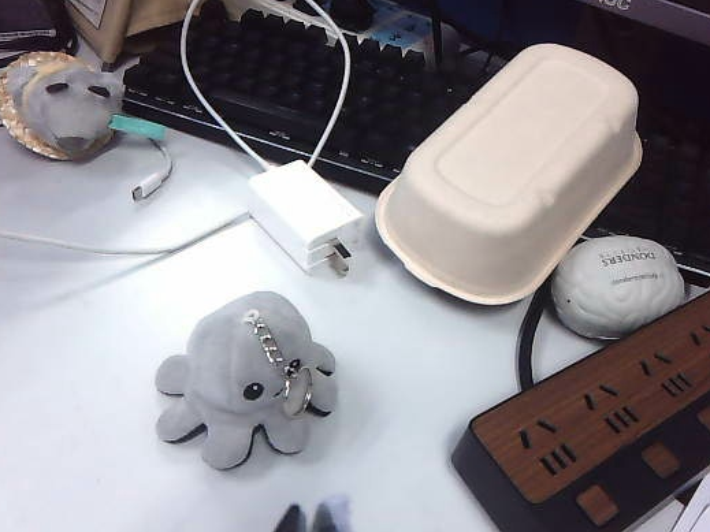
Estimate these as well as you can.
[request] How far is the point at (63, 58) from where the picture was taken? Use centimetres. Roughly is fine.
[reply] 42 centimetres
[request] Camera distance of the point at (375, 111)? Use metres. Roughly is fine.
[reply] 0.45 metres
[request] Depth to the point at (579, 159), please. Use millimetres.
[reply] 345 millimetres
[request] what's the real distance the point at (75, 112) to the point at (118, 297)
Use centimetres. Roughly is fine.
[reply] 13 centimetres
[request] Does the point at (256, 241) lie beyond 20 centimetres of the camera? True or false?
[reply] True
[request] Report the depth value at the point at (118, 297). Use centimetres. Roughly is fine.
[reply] 36 centimetres
